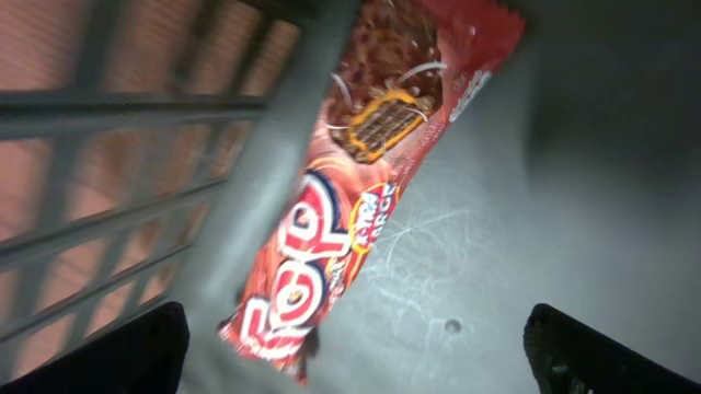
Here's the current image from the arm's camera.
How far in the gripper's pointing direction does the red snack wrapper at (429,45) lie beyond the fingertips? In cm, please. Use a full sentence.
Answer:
Along the tool axis, the red snack wrapper at (429,45) sits beyond the tool tip by 5.3 cm.
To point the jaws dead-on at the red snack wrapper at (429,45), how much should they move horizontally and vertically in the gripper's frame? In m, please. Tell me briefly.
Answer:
Go 0.025 m to the right and 0.066 m up.
